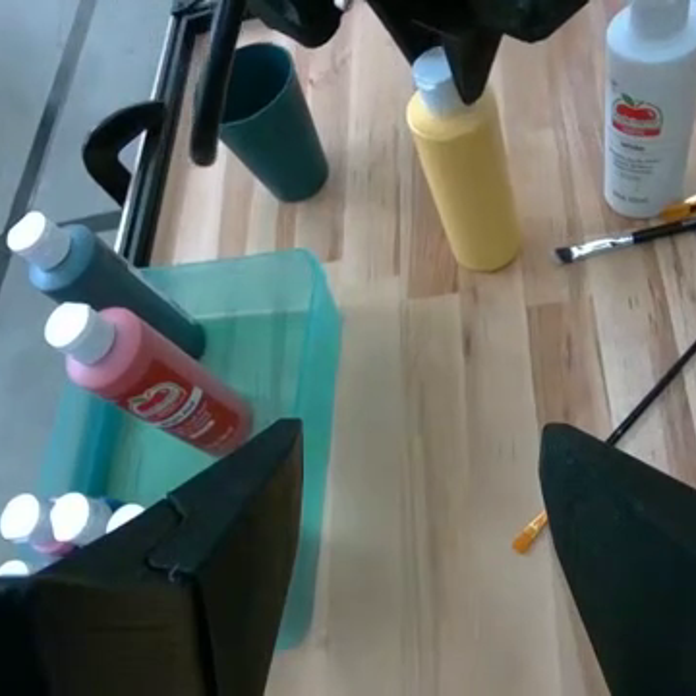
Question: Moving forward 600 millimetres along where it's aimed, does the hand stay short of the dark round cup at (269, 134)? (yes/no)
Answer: No

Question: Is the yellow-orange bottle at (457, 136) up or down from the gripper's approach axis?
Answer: up

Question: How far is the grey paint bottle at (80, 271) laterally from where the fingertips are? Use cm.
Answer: 18.7 to the left

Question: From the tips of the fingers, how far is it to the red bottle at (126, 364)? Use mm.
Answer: 264

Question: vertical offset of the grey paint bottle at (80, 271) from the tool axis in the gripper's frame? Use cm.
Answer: 2.7 down

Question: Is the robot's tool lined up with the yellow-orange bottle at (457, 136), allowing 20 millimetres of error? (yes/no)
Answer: No

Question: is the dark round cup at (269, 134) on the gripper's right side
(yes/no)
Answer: No

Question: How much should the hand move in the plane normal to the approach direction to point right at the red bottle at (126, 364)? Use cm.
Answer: 14.0 to the left, then 6.4 down

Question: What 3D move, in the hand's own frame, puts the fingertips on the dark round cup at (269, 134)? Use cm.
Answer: 8.4 to the left, then 5.0 up, then 38.4 forward

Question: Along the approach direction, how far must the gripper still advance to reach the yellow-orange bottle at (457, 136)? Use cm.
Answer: 25.0

